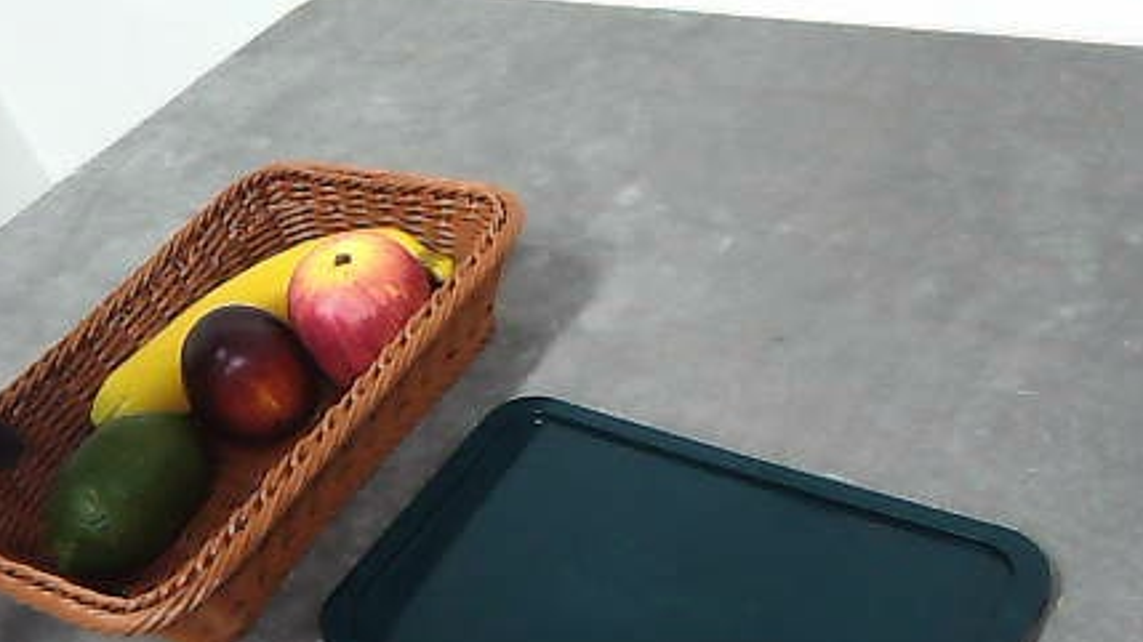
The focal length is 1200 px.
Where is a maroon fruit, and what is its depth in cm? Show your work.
Position in the image: (246, 371)
Edge pixels: (203, 317), (285, 432)
Size in the image = sqrt((285 - 203)^2 + (432 - 317)^2) = 141 px
Real size: about 6.6 cm
Depth = focal length * real size / size in the image = 1200 * 6.6 / 141 = 56.2 cm
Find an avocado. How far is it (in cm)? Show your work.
Position in the image: (126, 494)
Edge pixels: (76, 453), (172, 537)
Size in the image = sqrt((172 - 76)^2 + (537 - 453)^2) = 128 px
Real size: about 5.4 cm
Depth = focal length * real size / size in the image = 1200 * 5.4 / 128 = 50.6 cm
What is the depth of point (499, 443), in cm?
56.5
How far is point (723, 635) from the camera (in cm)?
46.6
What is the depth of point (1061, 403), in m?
0.52
